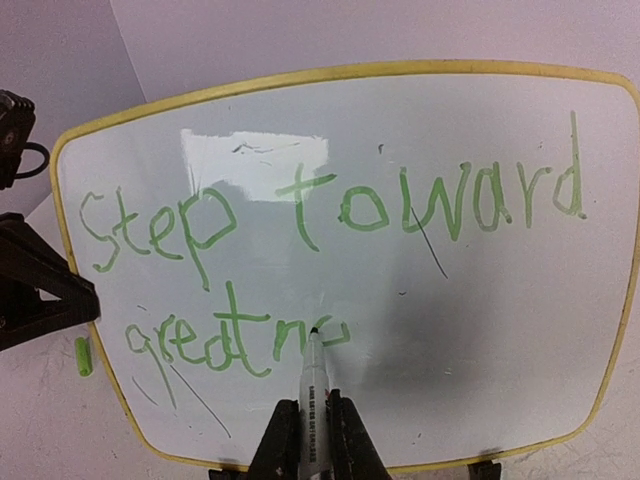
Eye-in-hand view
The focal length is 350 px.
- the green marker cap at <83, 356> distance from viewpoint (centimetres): 28
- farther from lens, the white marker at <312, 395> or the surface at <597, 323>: surface at <597, 323>
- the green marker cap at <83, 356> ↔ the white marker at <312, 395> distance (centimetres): 30
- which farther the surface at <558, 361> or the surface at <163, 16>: surface at <163, 16>
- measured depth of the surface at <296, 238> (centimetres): 14
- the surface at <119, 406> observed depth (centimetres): 24
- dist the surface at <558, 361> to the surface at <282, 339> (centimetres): 14
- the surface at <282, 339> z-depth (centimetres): 15
